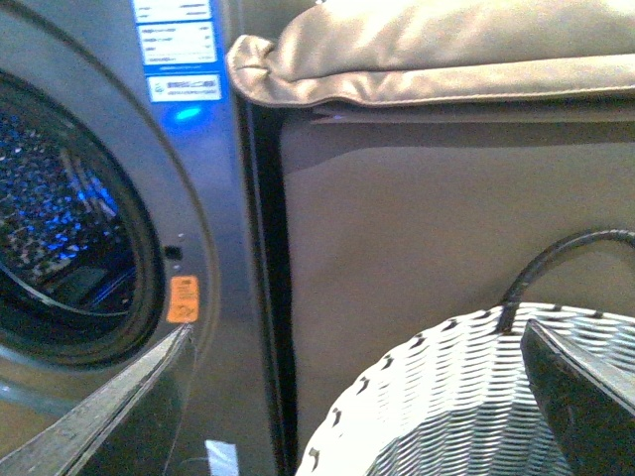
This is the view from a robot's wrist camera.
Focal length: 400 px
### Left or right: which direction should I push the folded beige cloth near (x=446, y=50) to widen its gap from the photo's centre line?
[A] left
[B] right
[B]

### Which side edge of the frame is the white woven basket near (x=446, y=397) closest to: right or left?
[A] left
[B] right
[B]

